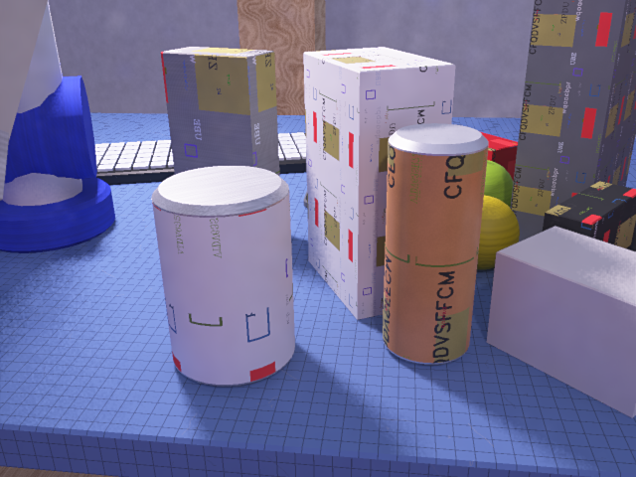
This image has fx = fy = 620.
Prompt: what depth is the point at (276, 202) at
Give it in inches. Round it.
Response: 13

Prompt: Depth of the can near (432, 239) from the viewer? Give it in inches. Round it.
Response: 13

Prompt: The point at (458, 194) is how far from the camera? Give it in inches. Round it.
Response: 13

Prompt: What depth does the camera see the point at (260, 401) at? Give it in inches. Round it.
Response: 13

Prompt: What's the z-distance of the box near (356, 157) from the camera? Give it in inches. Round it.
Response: 15

